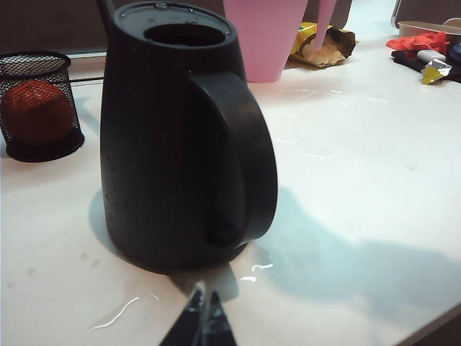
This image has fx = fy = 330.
1. Where's the kettle relative to the claw, left or right?
left
2. Would the hand remain short of the kettle following a 0.17m forward move along its axis?
no
